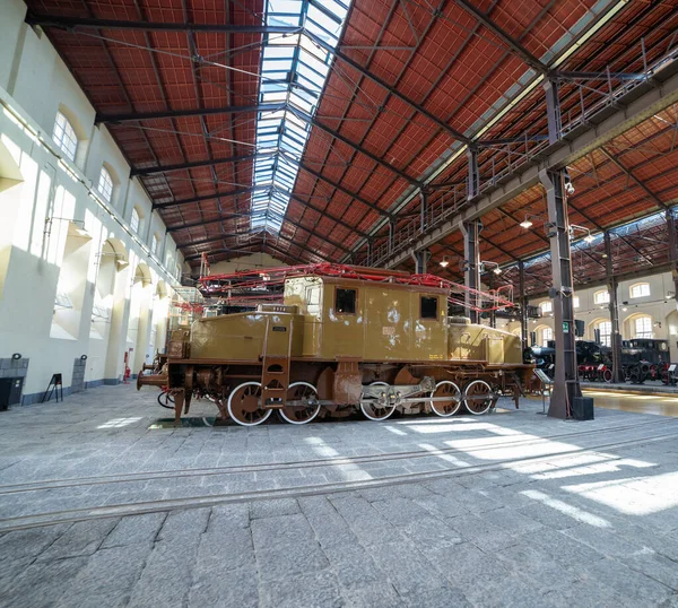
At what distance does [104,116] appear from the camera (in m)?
11.5

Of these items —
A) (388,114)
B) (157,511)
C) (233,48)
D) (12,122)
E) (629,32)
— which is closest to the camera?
(157,511)

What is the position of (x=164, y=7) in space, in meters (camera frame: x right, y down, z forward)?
(-4.61, -7.84, 8.91)

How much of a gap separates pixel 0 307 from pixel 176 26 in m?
8.35

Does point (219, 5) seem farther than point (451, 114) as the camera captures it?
No

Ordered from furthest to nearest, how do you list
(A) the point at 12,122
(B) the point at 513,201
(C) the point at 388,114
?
(B) the point at 513,201
(C) the point at 388,114
(A) the point at 12,122

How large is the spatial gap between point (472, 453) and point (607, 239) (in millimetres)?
19439

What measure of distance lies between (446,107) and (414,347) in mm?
9140

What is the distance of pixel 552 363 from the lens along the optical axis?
19078 mm

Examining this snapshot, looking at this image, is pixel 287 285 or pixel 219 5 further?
pixel 219 5

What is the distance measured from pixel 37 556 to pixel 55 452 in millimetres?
2780

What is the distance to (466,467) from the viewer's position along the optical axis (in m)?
3.97

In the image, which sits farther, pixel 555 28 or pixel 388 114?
pixel 388 114

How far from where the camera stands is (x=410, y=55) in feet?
34.9

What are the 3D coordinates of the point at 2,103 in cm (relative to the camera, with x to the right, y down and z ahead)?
(-695, -414, 697)

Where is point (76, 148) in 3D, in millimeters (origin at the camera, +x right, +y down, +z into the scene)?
(-8454, -5000, 10852)

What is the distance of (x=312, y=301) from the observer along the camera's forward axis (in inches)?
270

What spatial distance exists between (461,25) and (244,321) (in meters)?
9.95

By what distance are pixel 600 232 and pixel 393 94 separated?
47.2 ft

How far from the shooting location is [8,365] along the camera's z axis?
25.2ft

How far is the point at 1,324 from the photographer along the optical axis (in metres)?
7.38

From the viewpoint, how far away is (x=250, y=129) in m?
15.3

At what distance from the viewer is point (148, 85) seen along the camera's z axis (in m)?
11.0
